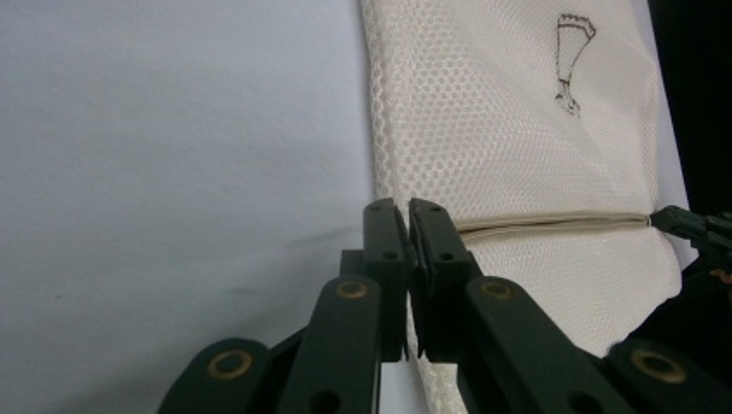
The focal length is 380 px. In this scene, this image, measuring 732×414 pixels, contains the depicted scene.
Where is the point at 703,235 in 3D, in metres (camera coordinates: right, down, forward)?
(0.331, 0.028, 0.365)

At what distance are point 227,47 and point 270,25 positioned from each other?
0.022 meters

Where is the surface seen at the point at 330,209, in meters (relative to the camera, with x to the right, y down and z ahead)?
(-0.014, 0.001, 0.152)

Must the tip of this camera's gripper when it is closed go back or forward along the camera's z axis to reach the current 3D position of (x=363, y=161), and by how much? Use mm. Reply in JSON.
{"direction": "forward", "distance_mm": 58}

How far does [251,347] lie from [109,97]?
92 mm

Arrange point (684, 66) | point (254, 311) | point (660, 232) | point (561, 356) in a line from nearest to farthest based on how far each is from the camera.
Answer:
point (561, 356) → point (254, 311) → point (660, 232) → point (684, 66)

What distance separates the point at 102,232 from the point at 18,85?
1.65 inches

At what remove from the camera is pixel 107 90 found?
4.21 inches

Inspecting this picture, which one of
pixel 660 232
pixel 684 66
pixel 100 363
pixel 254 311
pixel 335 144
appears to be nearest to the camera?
pixel 100 363

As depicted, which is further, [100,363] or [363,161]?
[363,161]

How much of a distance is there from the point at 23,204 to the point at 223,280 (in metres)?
0.055

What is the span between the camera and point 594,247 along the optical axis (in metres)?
0.291

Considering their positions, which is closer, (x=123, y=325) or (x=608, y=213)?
(x=123, y=325)

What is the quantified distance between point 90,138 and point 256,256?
5.9 centimetres

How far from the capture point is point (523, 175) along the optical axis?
230 millimetres

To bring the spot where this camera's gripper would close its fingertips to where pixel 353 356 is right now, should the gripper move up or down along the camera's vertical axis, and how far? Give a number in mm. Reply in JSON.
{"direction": "down", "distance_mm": 27}

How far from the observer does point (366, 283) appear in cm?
7.2

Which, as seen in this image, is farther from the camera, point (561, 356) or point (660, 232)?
point (660, 232)

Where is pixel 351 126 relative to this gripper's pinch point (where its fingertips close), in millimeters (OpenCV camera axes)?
(-11, -30, 56)

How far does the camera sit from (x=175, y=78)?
0.119 m

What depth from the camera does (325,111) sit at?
0.508 ft

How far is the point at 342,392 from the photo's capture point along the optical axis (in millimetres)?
50

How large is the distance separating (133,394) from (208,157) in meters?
0.072

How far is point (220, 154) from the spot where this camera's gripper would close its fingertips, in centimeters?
5.8

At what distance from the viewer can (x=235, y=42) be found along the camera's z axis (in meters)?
0.133

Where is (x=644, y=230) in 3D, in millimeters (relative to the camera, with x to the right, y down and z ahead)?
(277, 23, 370)

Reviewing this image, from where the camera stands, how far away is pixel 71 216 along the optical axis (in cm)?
9.9
